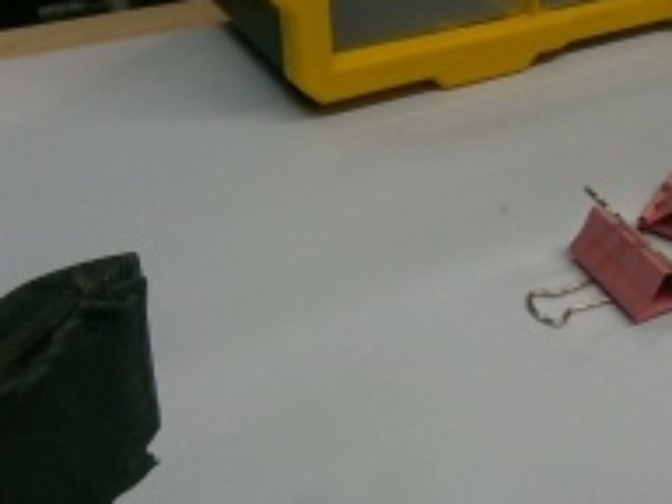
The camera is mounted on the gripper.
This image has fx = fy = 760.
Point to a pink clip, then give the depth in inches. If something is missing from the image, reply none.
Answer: 631,267, 9.6 inches
